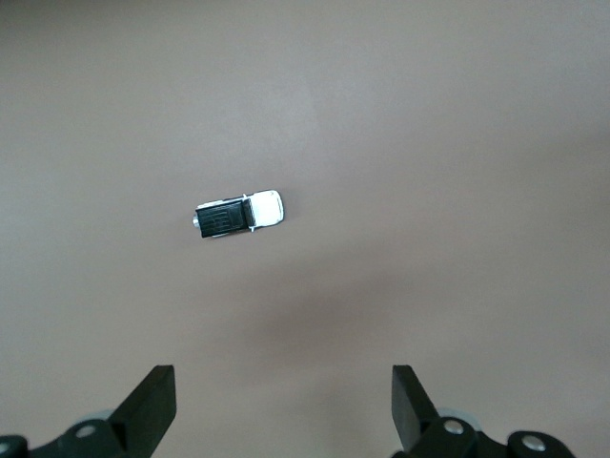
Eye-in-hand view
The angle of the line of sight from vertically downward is 8°.
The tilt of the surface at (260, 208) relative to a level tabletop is 18°.
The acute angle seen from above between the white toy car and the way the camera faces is 80°.
